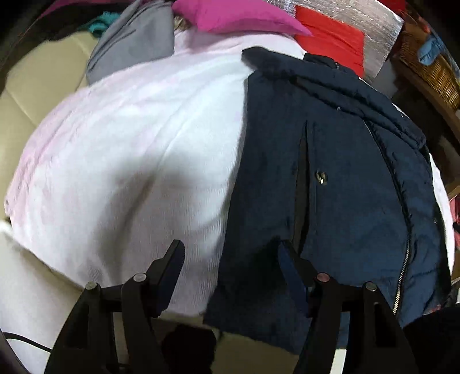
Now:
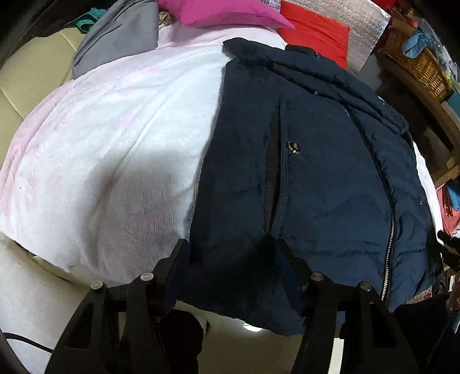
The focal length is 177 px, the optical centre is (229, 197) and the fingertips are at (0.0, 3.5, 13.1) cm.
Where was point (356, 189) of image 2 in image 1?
[377, 218]
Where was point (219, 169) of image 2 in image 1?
[248, 201]
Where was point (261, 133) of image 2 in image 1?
[289, 160]
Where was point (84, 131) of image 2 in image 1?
[102, 146]
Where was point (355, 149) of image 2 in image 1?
[377, 173]
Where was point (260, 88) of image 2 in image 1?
[285, 103]
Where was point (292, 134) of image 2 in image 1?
[319, 158]
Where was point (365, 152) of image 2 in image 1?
[386, 175]
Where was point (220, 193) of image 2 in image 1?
[250, 229]
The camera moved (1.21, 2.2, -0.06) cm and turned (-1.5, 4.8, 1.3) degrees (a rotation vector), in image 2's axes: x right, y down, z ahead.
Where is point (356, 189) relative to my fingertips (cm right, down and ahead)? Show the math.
In image 1: (377, 218)
Lens distortion: too large to triangulate
Depth ~ 15.3 cm
Right of the camera ~ 13.5 cm
Down from the camera ~ -0.8 cm
Offset = (right, down, depth) - fingertips = (13.5, -0.8, 15.3) - (0.0, 3.5, 13.1) = (13.5, -4.3, 2.2) cm
Is that point where the fingertips would close? no
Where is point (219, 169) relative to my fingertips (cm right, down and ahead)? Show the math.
In image 1: (248, 201)
Lens distortion: small
Corrected for the turn = (248, 201) rotated by (1.5, -4.8, -1.3) degrees = (233, 196)
Parallax in y = 196 - 169 = 27 px
Pixels from centre = 196 - 197 = -1 px
Depth = (focal length * move down - pixels from centre * move ahead) / parallax = (177 * 2.2 - (-1) * (-0.06)) / 27 = (389.4 - 0.06) / 27 = 389.34 / 27 = 14.4 cm
Right of the camera = (x - centre x) * depth / focal length = (219 - 229) * 14.4 / 177 = -0.8 cm
Down from the camera = (y - centre y) * depth / focal length = (169 - 197) * 14.4 / 177 = -2.3 cm
Offset = (right, down, depth) - fingertips = (-0.8, -2.3, 14.4) - (0.0, 3.5, 13.1) = (-0.8, -5.8, 1.3) cm
Is that point where the fingertips would close? no
